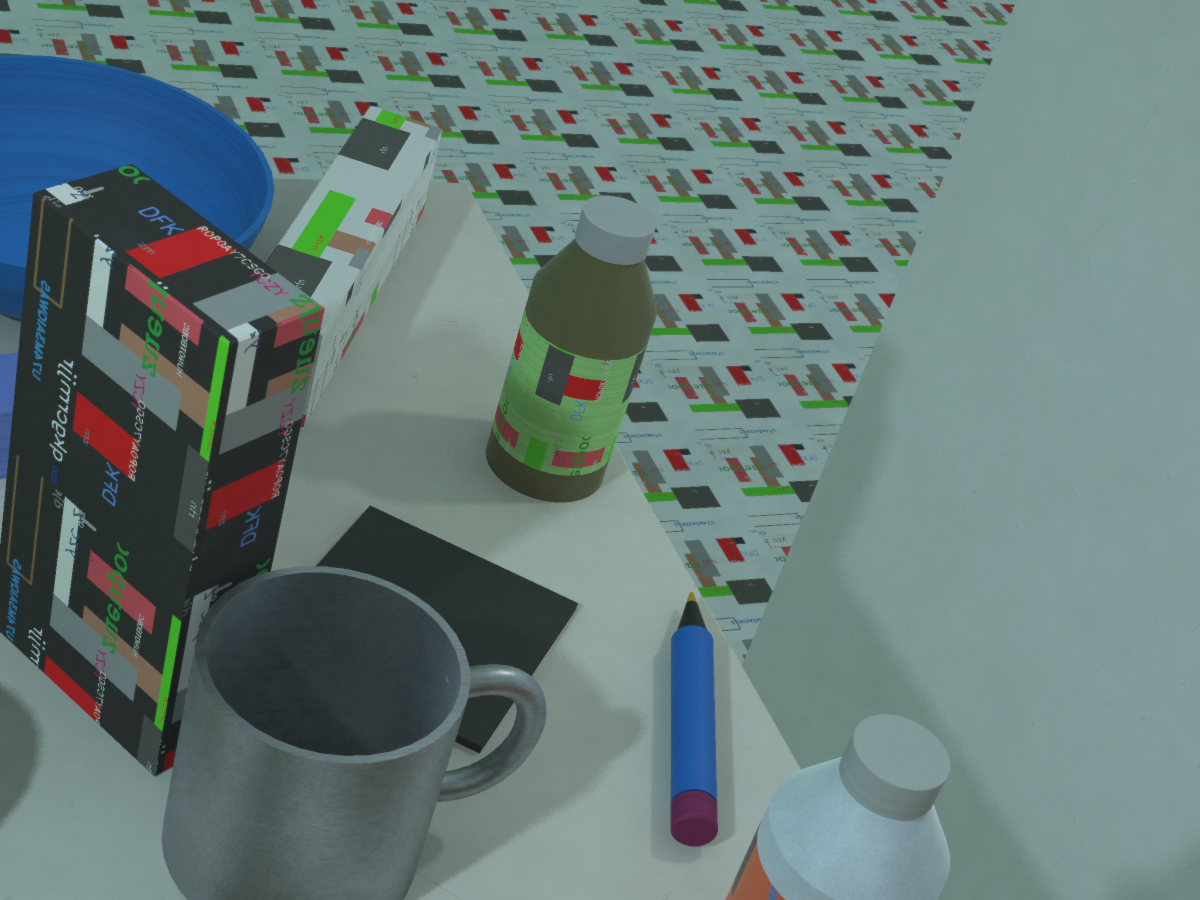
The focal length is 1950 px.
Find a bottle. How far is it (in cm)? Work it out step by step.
Location: (576, 357)
Edges: (531, 497), (626, 199)
Size in pixels = sqrt((626 - 531)**2 + (497 - 199)**2) = 313 px
Real size ~ 13.4 cm
Distance = focal length * real size / size in pixels = 1950 * 13.4 / 313 = 83.5 cm
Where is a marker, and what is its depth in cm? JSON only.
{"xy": [693, 731], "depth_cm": 71.5}
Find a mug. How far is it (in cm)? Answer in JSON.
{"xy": [333, 698], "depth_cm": 66.3}
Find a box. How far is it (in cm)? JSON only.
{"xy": [143, 444], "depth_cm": 59.3}
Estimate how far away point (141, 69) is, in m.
2.609
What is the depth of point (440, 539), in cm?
78.3
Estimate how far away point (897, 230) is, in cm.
279.6
